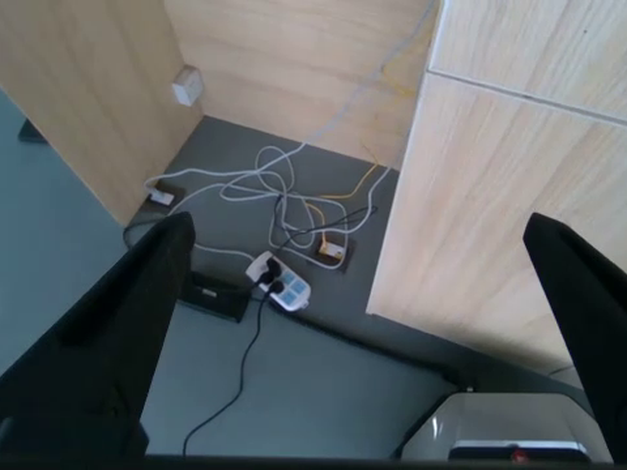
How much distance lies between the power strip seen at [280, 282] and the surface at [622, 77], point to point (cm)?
81.4
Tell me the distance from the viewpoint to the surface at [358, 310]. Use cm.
103.2
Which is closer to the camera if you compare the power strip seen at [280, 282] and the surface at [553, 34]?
surface at [553, 34]
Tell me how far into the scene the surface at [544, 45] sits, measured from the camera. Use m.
0.345
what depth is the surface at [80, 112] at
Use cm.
91.7
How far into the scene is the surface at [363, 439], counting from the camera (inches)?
35.7
